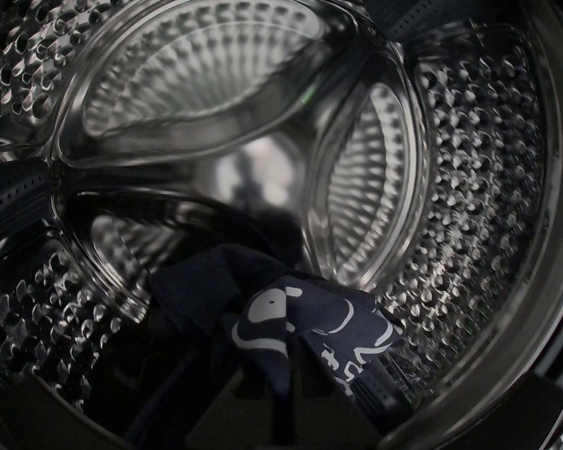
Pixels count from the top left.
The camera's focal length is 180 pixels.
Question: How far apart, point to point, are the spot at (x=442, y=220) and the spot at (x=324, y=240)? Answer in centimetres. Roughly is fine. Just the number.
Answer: 18

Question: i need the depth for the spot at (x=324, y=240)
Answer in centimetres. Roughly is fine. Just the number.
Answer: 20

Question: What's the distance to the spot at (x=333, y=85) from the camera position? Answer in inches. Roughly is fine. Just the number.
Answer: 6

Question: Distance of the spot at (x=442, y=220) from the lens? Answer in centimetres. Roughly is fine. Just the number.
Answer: 21

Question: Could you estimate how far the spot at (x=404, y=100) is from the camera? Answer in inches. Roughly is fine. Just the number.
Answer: 8

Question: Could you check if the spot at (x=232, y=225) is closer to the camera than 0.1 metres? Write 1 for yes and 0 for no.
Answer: 0

